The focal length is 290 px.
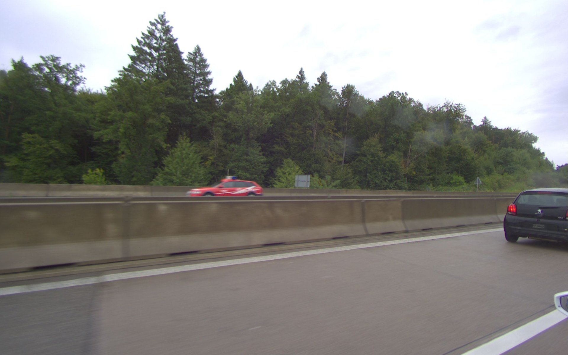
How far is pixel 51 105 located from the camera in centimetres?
4368

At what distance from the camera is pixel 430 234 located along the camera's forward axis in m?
8.46

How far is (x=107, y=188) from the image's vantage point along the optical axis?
20163 millimetres

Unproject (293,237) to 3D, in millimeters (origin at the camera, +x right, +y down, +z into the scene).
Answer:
(180, 1337, 7046)

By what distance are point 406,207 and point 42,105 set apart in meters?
63.5

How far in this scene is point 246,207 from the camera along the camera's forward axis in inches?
259

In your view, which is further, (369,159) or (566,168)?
(369,159)

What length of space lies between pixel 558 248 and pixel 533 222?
588 millimetres

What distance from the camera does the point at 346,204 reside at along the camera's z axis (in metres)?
8.08

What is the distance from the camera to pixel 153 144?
42.9m

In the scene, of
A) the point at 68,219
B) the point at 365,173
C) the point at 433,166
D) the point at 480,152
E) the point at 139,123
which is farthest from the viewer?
the point at 433,166

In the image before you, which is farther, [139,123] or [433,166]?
[433,166]

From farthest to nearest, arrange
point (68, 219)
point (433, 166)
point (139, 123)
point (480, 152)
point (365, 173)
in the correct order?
1. point (433, 166)
2. point (365, 173)
3. point (139, 123)
4. point (480, 152)
5. point (68, 219)

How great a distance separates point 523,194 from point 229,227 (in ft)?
20.7

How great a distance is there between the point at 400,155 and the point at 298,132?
25198mm

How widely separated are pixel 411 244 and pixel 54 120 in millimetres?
52581

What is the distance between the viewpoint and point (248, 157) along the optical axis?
49380mm

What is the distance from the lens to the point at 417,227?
30.7 ft

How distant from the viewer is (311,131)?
210ft

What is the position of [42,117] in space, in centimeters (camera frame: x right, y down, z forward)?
(-3649, -900, 4361)

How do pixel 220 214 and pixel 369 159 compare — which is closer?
pixel 220 214

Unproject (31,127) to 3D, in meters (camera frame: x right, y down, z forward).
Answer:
(-41.76, -8.30, 47.78)

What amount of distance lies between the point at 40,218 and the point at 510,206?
9.00m
